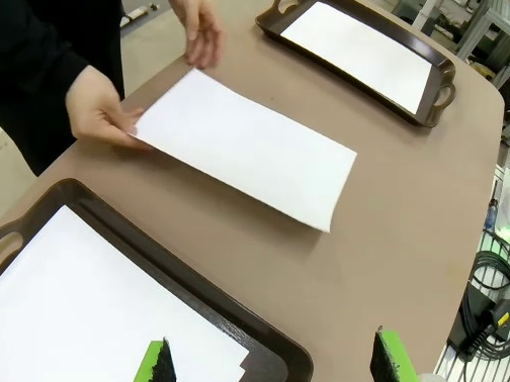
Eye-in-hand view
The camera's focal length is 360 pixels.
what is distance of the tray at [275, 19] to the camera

63.6 centimetres

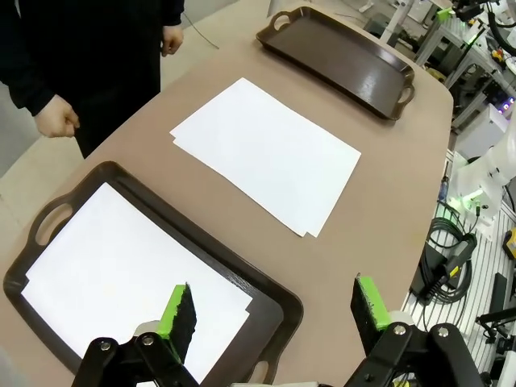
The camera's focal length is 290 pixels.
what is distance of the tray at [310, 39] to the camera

67.9 centimetres

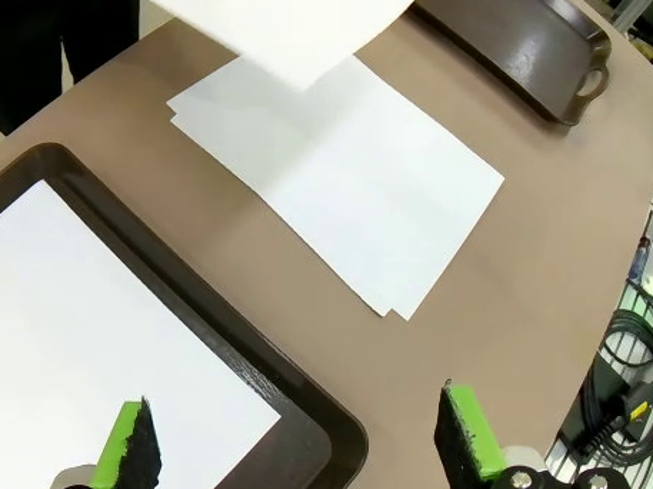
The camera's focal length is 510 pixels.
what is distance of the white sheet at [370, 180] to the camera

50.3 centimetres

